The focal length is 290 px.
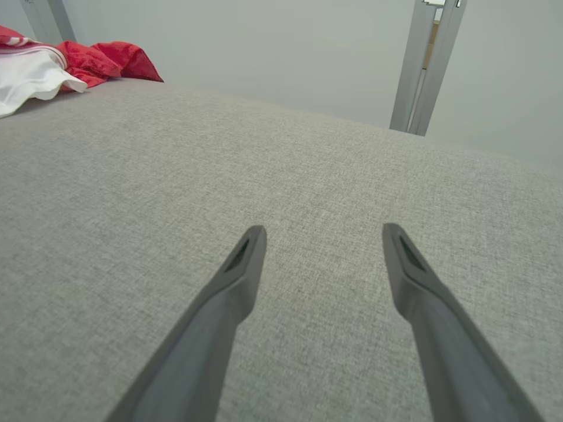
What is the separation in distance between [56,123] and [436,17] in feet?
1.805

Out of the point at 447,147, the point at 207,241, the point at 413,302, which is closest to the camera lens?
the point at 413,302

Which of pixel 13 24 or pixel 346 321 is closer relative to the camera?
pixel 346 321

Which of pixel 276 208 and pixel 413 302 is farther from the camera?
pixel 276 208

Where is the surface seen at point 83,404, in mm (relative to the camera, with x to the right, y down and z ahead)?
(-69, 68, 106)

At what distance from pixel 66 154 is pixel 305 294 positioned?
0.730 ft

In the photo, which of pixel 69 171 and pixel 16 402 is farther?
pixel 69 171

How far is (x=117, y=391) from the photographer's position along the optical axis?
0.108 m

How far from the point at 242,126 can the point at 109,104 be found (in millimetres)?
162

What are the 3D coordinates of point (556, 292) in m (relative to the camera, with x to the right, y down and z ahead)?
(0.135, 0.041, 0.126)

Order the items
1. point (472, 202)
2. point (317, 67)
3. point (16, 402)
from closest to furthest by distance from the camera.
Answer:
point (16, 402) < point (472, 202) < point (317, 67)

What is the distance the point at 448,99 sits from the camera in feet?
1.650

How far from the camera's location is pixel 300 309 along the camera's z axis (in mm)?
127

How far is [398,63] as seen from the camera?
51.4cm

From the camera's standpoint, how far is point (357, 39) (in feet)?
1.727

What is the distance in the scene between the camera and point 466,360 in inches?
2.19

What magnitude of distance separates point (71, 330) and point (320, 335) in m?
0.103

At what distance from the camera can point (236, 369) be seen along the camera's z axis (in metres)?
0.110

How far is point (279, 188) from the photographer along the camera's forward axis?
0.640 ft

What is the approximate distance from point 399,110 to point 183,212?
522 mm

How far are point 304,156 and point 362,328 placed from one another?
0.148 metres

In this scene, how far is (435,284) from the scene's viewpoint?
0.074 m

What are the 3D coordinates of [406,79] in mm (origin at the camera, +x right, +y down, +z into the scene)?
(235, -249, 522)
